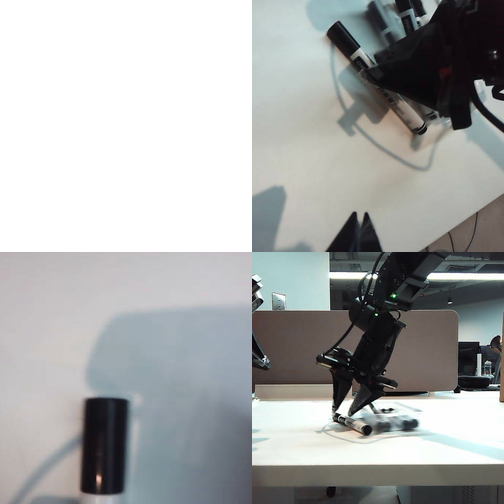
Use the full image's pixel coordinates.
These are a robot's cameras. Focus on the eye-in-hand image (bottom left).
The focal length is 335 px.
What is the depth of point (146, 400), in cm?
11.9
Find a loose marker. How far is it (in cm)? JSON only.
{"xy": [103, 472], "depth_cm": 10.9}
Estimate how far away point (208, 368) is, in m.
0.114
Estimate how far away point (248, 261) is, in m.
0.110
